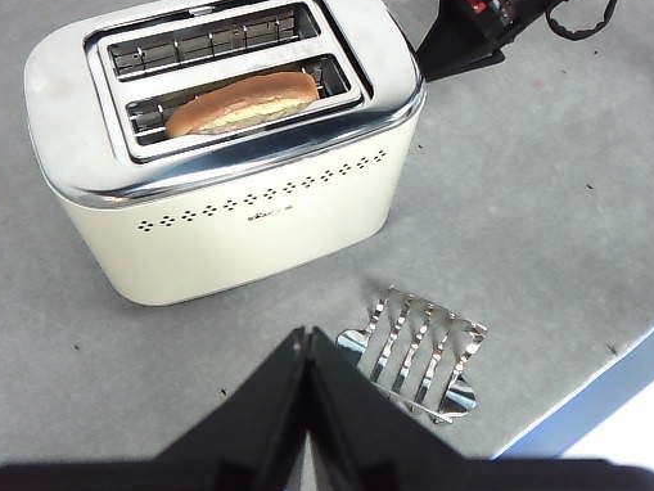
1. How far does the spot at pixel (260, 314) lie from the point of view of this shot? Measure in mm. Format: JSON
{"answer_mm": 487}
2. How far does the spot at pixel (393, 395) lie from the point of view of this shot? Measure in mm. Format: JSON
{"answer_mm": 464}
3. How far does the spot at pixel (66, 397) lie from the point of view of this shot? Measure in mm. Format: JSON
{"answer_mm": 444}
